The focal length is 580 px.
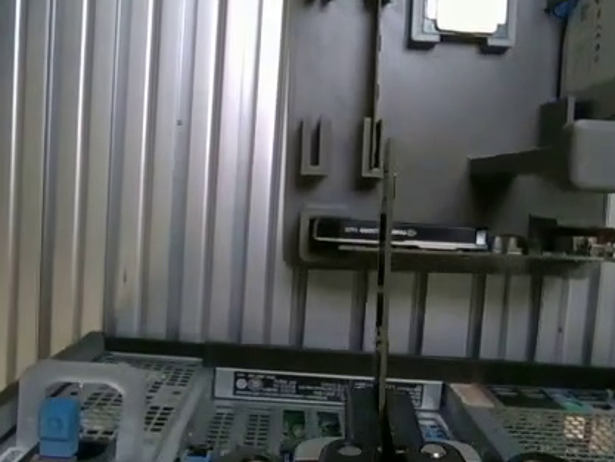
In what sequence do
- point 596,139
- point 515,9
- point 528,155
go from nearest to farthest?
point 596,139 < point 528,155 < point 515,9

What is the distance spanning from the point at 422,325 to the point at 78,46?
279 mm

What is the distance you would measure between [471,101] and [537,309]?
0.475 feet

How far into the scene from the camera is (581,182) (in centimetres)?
23.2

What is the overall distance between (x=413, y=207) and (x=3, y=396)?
0.24m

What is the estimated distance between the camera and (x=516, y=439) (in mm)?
283

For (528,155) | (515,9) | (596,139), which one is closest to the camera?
(596,139)

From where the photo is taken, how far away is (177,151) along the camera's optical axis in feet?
1.21

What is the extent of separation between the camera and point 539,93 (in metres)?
0.37

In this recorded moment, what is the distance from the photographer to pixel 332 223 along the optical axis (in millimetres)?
301

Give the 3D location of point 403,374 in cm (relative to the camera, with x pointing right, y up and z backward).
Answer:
(6.1, -9.0, -36.4)

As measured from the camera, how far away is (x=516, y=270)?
378 millimetres

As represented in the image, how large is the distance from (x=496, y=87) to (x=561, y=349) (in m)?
0.18

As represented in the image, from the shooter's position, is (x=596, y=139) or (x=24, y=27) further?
(x=24, y=27)

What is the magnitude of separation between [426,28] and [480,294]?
0.566 feet

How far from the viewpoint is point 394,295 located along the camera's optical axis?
1.241 ft

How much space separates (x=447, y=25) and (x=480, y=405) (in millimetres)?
225

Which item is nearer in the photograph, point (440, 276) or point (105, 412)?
point (105, 412)

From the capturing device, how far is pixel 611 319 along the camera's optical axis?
1.261 ft

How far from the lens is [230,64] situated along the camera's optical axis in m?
0.37

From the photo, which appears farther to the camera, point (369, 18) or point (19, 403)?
point (369, 18)

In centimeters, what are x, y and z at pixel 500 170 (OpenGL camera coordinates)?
(10.7, 3.3, -31.8)

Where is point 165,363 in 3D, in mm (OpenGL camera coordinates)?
(-86, -81, -358)
